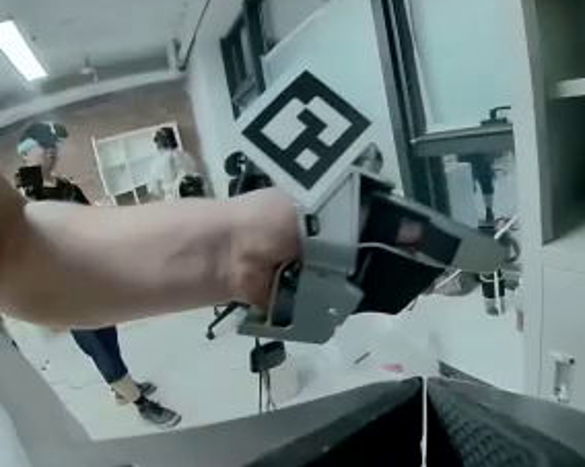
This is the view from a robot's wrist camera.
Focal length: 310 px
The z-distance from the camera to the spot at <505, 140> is 0.90 m.
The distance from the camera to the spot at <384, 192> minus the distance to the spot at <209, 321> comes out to -2.70 m.
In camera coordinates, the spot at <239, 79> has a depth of 3.58 m.
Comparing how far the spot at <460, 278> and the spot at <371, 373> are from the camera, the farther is the spot at <371, 373>.
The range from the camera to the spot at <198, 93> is 3.89 m.
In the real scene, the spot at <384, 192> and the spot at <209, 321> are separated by 2.93 m, point to point.
